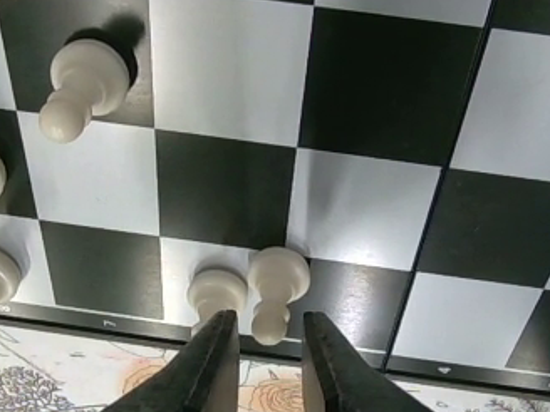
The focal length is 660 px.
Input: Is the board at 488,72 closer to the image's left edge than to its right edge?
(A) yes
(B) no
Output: (B)
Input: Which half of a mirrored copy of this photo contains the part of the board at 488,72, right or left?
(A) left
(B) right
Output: (A)
